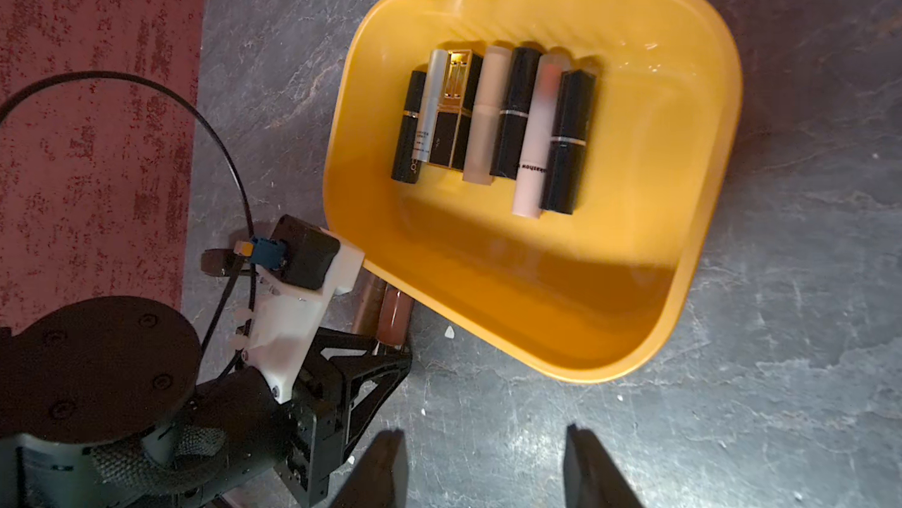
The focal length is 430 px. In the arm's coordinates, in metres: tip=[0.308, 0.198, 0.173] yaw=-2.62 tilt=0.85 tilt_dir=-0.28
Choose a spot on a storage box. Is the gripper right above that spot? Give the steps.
Storage box: pixel (648, 159)
Going straight down, the gripper lands at: (631, 371)
Error right in the image: about -0.008 m, ignoring height (the point only appears right of the landing spot because of the viewpoint)
Error up in the image: about 0.094 m
Image right, in the arm's axes = (cos(yaw), sin(yaw)) = (cos(-2.62), sin(-2.62)) = (-0.867, -0.498)
Image up, in the arm's axes = (-sin(yaw), cos(yaw)) = (0.498, -0.867)
Move = error right * image right + error up * image up = -0.008 * (-0.867, -0.498) + 0.094 * (0.498, -0.867) = (0.054, -0.078) m
Target = tip + move = (0.308, 0.198) + (0.054, -0.078) = (0.362, 0.120) m
Length of the move = sqrt(0.054^2 + (-0.078)^2) = 0.095 m
Lined up (within 0.02 m)? 0.095 >= 0.02, so no
